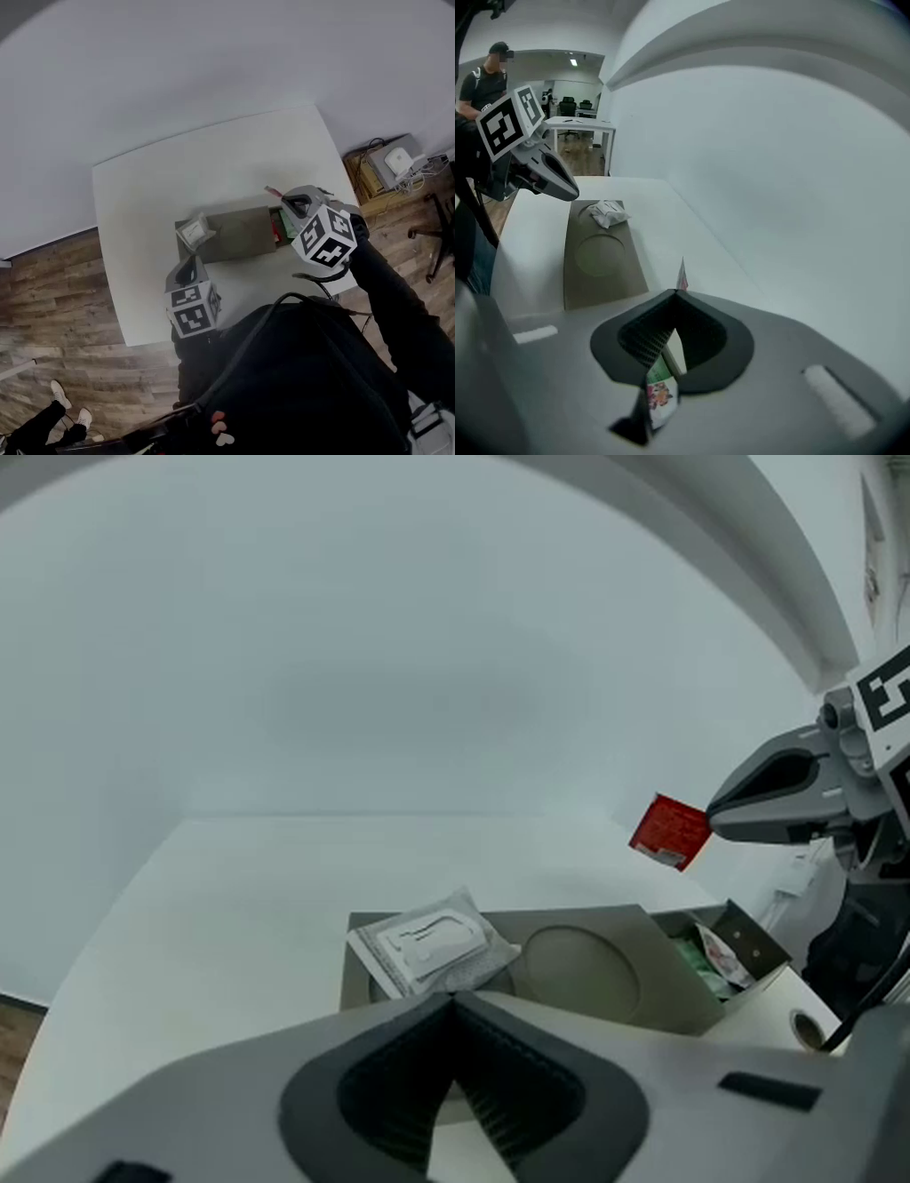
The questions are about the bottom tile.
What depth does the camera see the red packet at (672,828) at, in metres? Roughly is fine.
about 0.22 metres

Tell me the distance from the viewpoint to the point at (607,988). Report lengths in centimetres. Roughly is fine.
about 16 centimetres

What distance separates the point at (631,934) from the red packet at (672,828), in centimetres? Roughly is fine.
about 9 centimetres

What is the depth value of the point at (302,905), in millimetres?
about 274 millimetres

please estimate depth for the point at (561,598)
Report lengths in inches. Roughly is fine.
about 16 inches

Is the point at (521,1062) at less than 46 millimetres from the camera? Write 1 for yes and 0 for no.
0

